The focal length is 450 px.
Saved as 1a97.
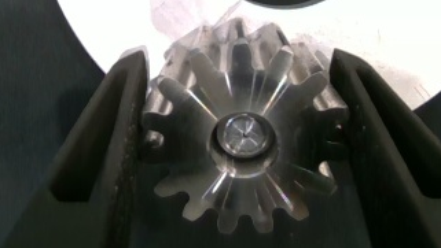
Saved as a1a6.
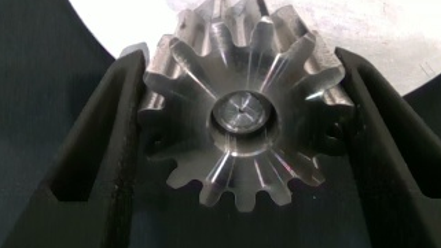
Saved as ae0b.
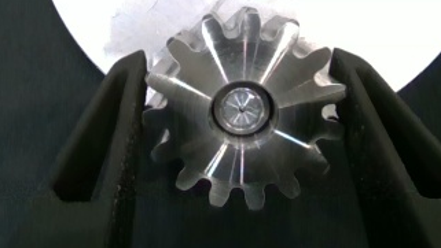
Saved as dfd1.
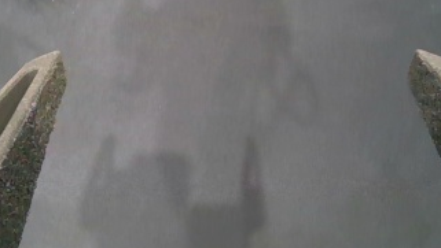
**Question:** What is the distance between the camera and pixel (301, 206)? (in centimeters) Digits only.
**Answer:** 34.4

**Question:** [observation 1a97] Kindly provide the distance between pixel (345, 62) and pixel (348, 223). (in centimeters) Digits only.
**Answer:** 6.7

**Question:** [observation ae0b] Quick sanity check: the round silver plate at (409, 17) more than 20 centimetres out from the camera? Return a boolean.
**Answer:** false

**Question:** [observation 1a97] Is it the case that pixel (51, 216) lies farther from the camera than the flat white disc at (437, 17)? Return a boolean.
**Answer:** false

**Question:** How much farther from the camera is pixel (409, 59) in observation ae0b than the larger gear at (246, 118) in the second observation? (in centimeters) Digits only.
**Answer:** 3.2

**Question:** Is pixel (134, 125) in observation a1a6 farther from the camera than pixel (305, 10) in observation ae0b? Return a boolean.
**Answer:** false

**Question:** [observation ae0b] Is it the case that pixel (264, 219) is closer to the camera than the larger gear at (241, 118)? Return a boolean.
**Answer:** false

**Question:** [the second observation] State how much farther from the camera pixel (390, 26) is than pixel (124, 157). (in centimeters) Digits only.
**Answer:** 3.7

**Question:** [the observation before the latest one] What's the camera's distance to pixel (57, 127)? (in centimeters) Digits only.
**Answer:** 14.8

